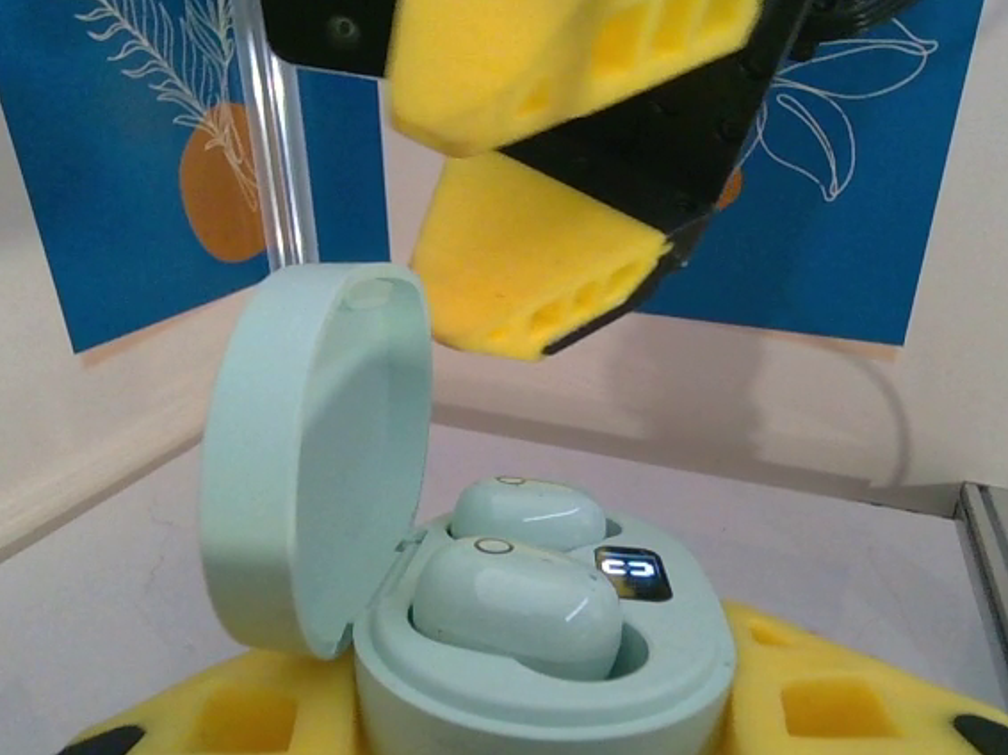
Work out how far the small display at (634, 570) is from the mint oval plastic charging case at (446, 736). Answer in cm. I'd say 3.3cm.
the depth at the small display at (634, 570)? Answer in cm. Roughly 8.4cm.
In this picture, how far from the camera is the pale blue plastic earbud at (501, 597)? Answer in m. Somewhere near 0.066m.
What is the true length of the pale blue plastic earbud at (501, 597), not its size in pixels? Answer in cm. Looks like 2.1cm.
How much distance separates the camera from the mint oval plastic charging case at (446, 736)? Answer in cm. That's 5.8cm.
